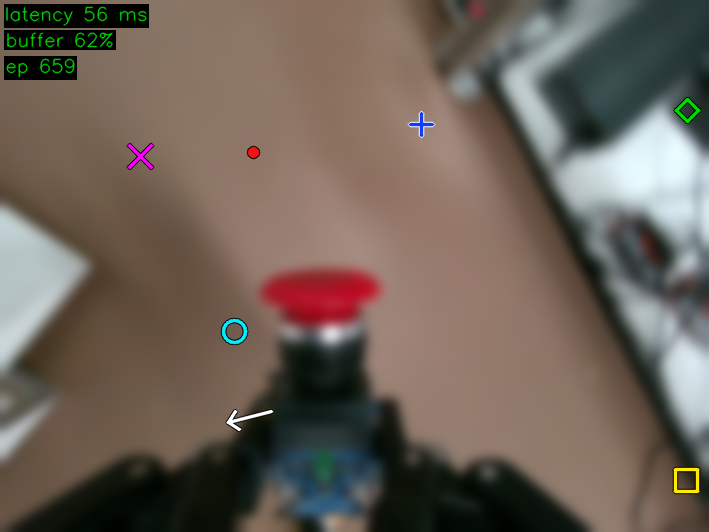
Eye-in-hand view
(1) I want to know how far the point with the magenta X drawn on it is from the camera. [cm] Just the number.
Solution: 45.6
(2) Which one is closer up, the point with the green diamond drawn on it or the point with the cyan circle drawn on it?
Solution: point with the cyan circle drawn on it
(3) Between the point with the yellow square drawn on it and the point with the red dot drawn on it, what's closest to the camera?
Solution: point with the red dot drawn on it
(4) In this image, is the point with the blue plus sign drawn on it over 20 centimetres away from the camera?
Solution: Yep.
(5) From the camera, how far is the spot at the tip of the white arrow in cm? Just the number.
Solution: 47.8
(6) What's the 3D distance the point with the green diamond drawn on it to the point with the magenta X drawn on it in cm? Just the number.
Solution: 70.0
